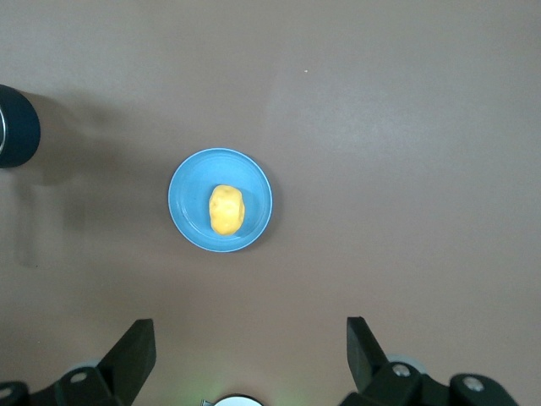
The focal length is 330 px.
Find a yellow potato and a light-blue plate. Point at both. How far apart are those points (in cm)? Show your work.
Yellow potato: at (226, 205), depth ≈ 58.2 cm
Light-blue plate: at (209, 168), depth ≈ 62.2 cm
Offset across the image ≈ 7.9 cm
Depth offset = 62.2 - 58.2 = 4.0 cm
Total distance = sqrt(offset across the image^2 + depth offset^2) = sqrt(7.9^2 + 4.0^2) = 8.9 cm
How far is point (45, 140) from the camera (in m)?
0.645
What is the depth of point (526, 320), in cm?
63.3
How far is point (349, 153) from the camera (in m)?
0.604
